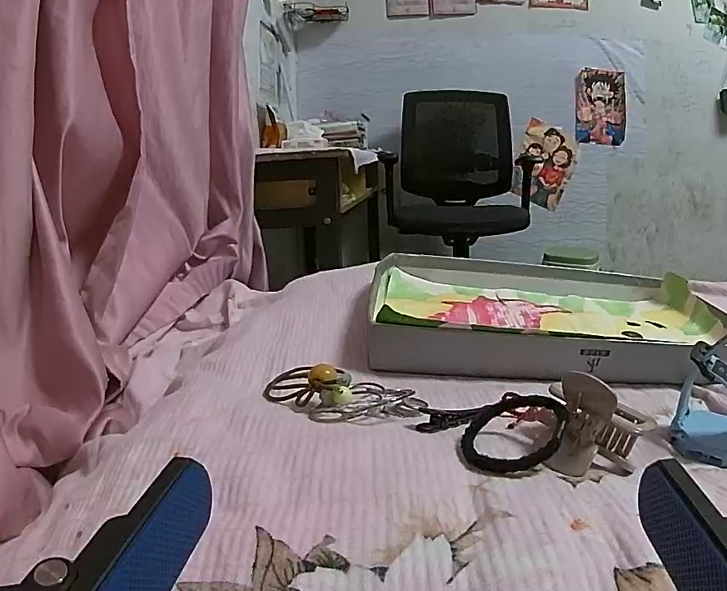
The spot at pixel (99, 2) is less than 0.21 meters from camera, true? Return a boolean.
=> False
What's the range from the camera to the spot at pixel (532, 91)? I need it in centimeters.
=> 210.5 centimeters
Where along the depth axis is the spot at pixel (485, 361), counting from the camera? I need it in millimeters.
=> 348 millimeters
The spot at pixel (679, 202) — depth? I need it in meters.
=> 2.127 meters
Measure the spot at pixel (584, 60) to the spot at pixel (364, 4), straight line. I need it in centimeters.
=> 104.2 centimeters
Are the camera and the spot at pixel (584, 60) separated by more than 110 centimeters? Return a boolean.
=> True
